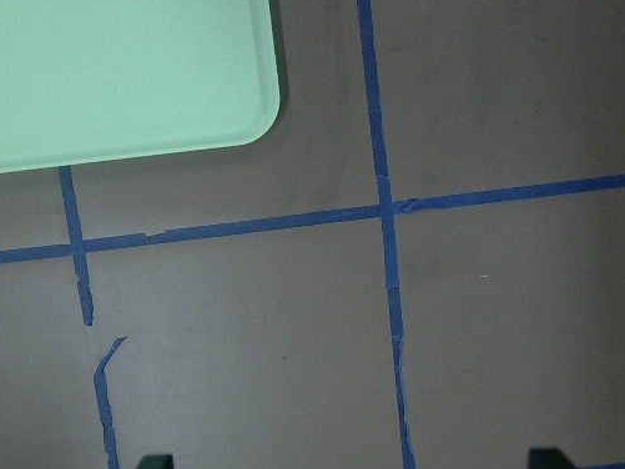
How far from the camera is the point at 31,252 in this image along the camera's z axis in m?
0.455

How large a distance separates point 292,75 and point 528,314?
0.268m

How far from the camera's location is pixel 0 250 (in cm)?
45.4

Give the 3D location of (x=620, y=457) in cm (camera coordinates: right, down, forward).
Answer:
(26.2, 19.0, 48.9)

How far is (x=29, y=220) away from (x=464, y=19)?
1.208 ft

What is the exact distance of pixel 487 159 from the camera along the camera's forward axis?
0.455 metres

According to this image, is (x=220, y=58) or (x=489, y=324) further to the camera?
(x=489, y=324)

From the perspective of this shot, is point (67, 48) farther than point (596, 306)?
No

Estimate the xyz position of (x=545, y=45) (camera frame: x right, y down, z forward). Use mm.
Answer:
(176, -143, 446)

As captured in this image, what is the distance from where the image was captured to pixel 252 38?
17.26 inches

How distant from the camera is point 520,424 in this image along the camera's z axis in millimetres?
483

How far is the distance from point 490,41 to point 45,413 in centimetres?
46.2

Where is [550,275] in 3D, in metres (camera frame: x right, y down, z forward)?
(0.191, 0.033, 0.468)

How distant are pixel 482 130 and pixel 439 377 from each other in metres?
0.201

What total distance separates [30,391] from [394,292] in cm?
31.0

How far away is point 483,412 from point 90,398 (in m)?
0.326

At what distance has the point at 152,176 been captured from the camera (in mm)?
450

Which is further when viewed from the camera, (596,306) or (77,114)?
(596,306)

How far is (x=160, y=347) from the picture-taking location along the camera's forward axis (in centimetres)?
46.7

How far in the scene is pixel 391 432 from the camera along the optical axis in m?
0.481

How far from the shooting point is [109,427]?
47.4 cm
